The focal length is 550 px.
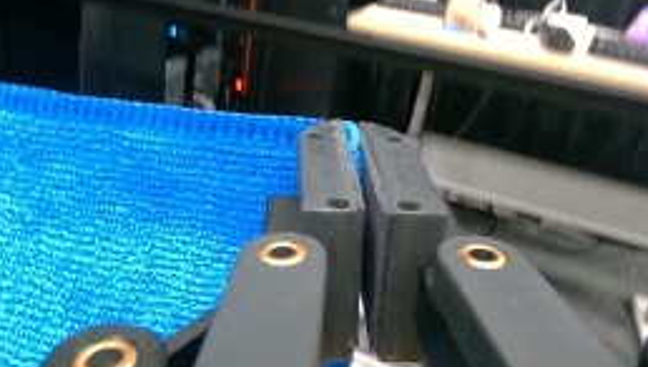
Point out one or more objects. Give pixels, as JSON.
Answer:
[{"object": "cloth", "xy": [1, 265]}]

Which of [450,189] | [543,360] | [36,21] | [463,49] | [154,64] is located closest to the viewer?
[543,360]

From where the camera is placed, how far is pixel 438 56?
911 millimetres

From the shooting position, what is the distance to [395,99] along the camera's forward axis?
1.874 metres

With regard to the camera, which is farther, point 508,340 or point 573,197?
point 573,197

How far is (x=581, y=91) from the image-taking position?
847 millimetres

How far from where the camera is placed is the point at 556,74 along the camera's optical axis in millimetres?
880

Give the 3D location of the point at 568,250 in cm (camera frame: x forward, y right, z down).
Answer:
(184.0, 80.6, 21.7)

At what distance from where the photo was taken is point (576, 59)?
1007mm

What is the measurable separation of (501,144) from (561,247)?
0.395m

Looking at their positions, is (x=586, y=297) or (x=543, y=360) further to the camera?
(x=586, y=297)

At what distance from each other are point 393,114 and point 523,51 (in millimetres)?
905

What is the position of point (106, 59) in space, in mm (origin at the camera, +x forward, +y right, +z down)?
(1292, -528, -303)

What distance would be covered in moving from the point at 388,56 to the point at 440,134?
0.702 metres

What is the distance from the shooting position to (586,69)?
940mm

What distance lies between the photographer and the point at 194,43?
1767mm

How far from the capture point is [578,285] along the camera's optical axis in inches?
66.25

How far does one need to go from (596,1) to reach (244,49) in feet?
3.657
